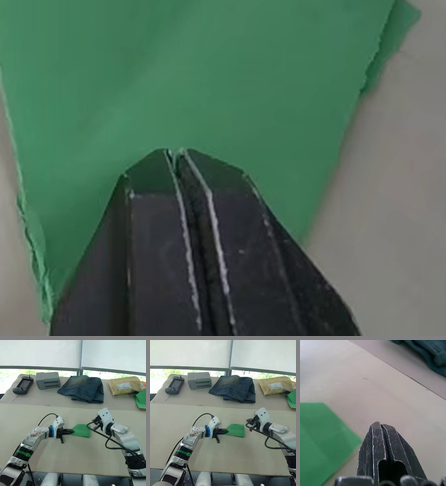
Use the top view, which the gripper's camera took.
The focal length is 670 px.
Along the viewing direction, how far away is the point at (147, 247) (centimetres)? 6.6 cm.
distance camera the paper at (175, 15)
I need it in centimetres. 12.2 cm.
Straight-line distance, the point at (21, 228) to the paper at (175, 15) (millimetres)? 50 mm.
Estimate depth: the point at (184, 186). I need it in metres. 0.076 m.
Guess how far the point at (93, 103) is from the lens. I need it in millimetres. 107 mm.
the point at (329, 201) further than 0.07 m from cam Yes.
